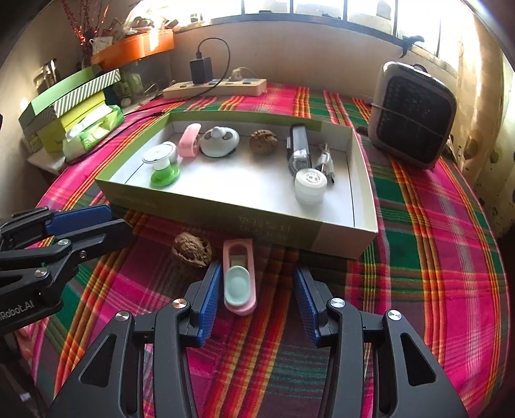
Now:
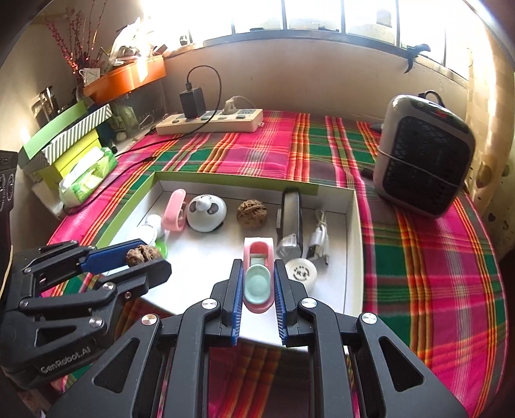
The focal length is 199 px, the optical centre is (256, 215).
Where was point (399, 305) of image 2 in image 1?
[402, 224]
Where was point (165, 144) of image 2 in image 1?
[172, 104]
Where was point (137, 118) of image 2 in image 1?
[143, 85]
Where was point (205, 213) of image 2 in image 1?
[220, 139]
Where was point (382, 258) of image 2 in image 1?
[381, 187]
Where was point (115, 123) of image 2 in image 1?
[120, 90]
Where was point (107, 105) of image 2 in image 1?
[116, 70]
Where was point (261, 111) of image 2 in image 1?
[265, 81]
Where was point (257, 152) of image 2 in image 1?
[263, 108]
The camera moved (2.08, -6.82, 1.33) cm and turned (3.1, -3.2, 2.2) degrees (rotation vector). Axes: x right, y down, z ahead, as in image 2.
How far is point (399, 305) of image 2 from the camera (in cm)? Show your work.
Match in image 1: (402, 224)
Lens distortion: too large to triangulate
Depth ≈ 12.7 cm
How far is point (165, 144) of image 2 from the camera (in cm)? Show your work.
Match in image 1: (172, 104)
Lens distortion: too large to triangulate
Depth ≈ 37.9 cm
